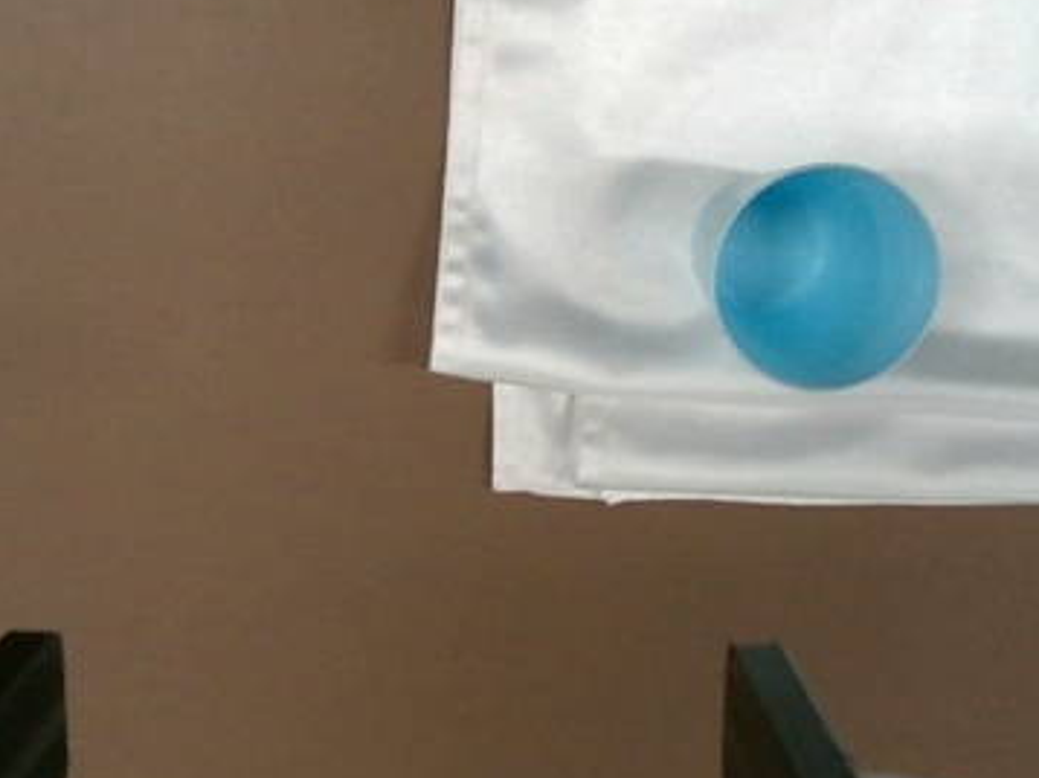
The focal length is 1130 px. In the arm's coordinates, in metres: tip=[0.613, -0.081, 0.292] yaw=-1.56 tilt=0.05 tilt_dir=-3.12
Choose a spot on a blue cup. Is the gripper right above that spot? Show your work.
Blue cup: at (828, 262)
Going straight down, the gripper lands at: (441, 333)
Error right in the picture ≈ 0.152 m
Error up in the picture ≈ 0.023 m
Picture right, in the arm's axes = (cos(yaw), sin(yaw)) = (cos(-1.56), sin(-1.56)) = (0.011, -1.000)
Picture up, in the arm's axes = (-sin(yaw), cos(yaw)) = (1.000, 0.011)
Move = error right × picture right + error up × picture up = 0.152 × (0.011, -1.000) + 0.023 × (1.000, 0.011) = (0.025, -0.152) m
New position = tip + move = (0.613, -0.081) + (0.025, -0.152) = (0.638, -0.233) m
Distance to move = √(0.025² + (-0.152)²) = 0.154 m
Lined up (within 0.02 m)? 0.154 ≥ 0.02, so no
